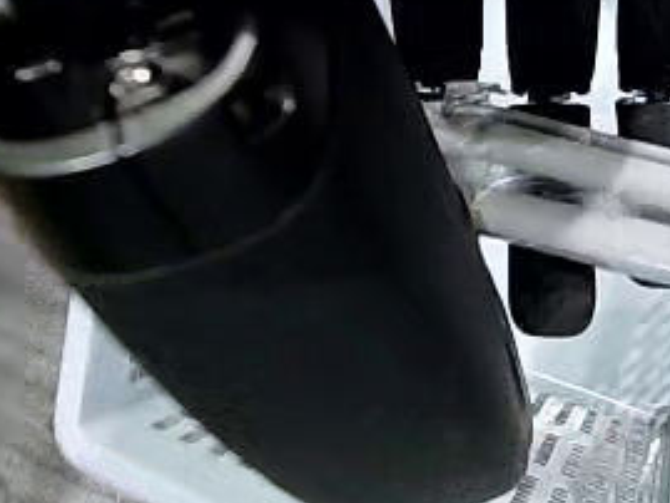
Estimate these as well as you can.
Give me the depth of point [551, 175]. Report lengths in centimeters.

8.7 centimeters

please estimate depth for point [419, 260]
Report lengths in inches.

2.8 inches

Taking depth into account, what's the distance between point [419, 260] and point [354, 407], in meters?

0.018 meters

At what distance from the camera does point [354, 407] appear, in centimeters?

8.0 centimeters

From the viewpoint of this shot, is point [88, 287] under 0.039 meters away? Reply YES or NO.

NO

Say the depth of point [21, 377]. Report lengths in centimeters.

74.9 centimeters

